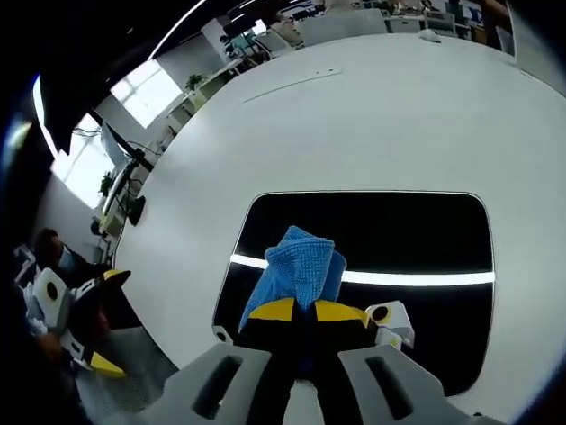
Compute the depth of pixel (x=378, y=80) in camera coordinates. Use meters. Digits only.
0.257
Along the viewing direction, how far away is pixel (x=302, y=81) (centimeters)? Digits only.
38.7
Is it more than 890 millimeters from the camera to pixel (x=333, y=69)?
Nope.
